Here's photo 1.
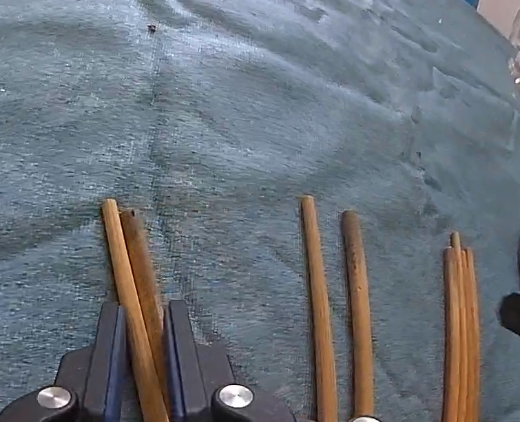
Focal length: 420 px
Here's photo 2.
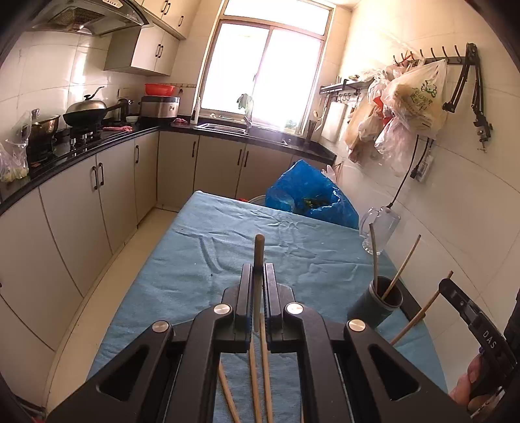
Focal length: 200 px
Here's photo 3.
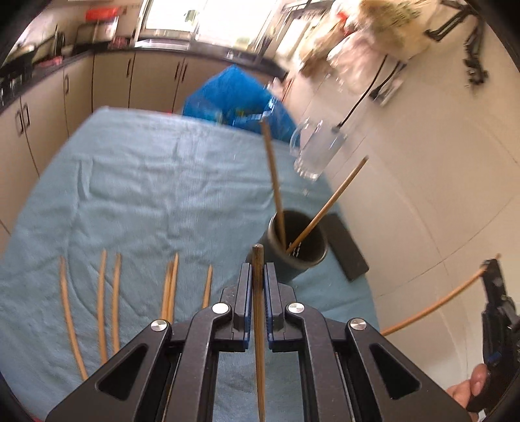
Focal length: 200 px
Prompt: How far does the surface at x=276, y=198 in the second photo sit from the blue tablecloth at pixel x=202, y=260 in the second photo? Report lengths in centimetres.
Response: Somewhere around 52 cm.

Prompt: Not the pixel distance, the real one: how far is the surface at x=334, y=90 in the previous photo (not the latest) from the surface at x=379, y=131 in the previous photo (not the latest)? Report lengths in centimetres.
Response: It's about 76 cm.

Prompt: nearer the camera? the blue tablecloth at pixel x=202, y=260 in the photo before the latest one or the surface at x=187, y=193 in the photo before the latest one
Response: Should be the blue tablecloth at pixel x=202, y=260 in the photo before the latest one.

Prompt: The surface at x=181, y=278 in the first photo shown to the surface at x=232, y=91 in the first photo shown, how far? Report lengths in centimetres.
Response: The distance is about 9 cm.

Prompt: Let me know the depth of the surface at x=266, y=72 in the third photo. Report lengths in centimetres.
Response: Depth: 113 cm.

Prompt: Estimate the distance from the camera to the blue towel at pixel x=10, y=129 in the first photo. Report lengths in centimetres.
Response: Its depth is about 13 cm.

